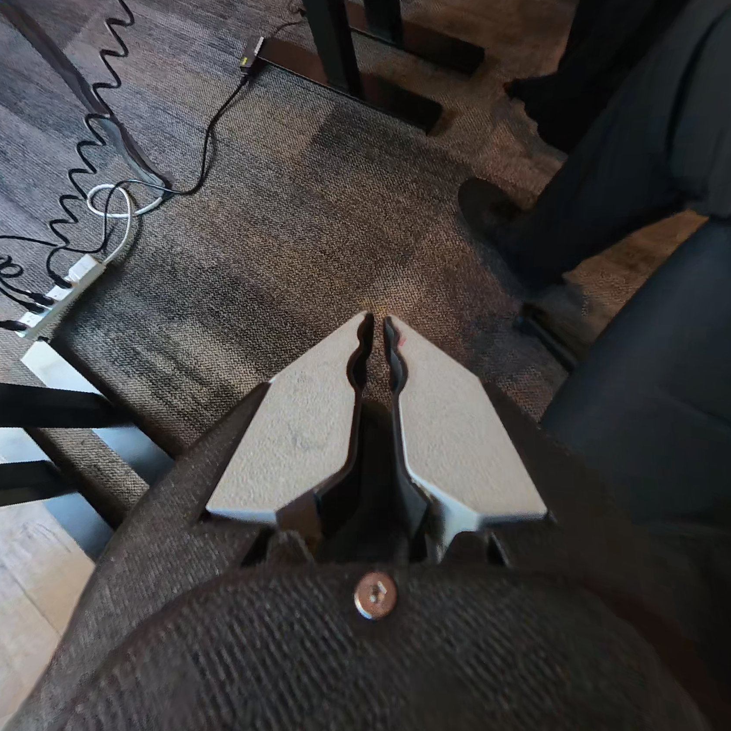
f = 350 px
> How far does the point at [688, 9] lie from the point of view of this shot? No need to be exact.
Roughly 0.23 m
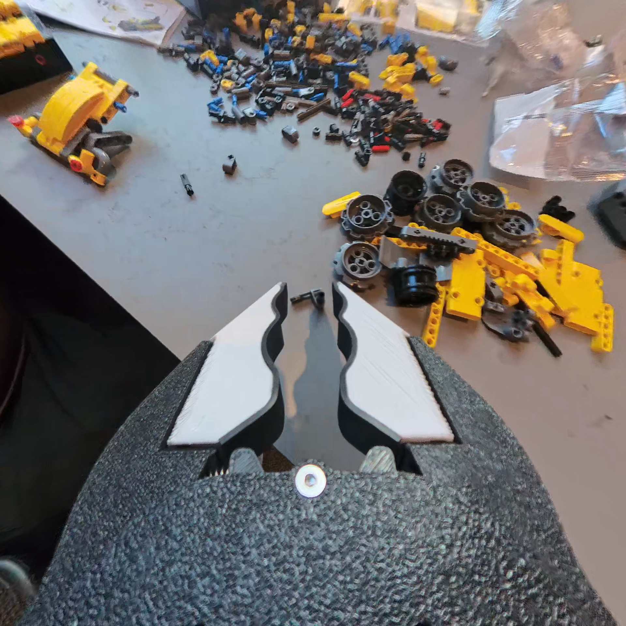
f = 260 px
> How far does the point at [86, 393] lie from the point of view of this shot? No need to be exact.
Roughly 0.24 m
